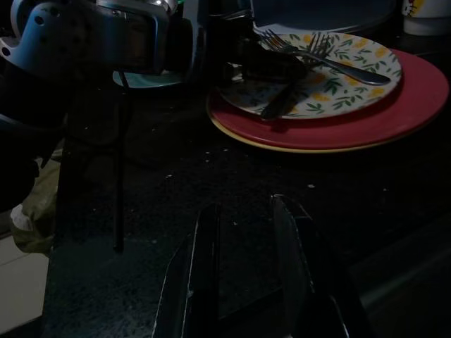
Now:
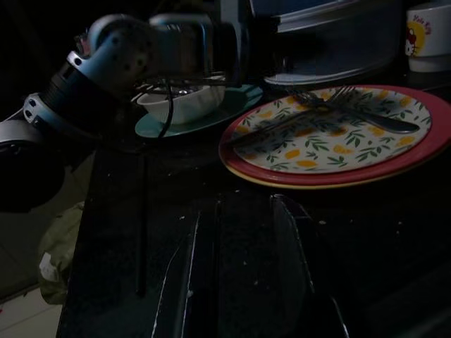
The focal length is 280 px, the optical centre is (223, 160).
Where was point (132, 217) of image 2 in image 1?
[115, 174]
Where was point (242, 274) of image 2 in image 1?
[232, 235]
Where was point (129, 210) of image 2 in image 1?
[111, 166]
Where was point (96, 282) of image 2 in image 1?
[81, 239]
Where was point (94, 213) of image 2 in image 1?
[73, 168]
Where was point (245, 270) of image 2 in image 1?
[235, 231]
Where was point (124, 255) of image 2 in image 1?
[109, 213]
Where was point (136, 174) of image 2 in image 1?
[116, 128]
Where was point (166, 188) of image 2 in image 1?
[150, 144]
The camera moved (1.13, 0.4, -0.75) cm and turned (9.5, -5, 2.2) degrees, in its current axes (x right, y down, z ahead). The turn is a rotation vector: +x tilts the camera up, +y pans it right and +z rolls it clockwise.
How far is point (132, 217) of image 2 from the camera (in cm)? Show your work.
Same point in image 1: (115, 174)
Lens distortion: small
Without the rotation = (115, 174) rotated by (-9.5, 5, -2.2) degrees = (142, 224)
Shift in x = 142 - 132 = 10 px
Pixels from centre = 142 - 223 = -81 px
Depth = (focal length * move right - pixels from centre * move ahead) / shift = (280 * 1.13 - (-81) * (-0.75)) / 10 = (316.4 - 60.75) / 10 = 255.65 / 10 = 25.6 cm
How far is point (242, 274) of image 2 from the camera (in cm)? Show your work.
Same point in image 1: (232, 235)
Lens distortion: small
Without the rotation = (232, 235) rotated by (-9.5, 5, -2.2) degrees = (262, 287)
Shift in x = 262 - 242 = 20 px
Pixels from centre = 262 - 223 = 39 px
Depth = (focal length * move right - pixels from centre * move ahead) / shift = (280 * 1.13 - 39 * (-0.75)) / 20 = (316.4 - (-29.25)) / 20 = 345.65 / 20 = 17.3 cm
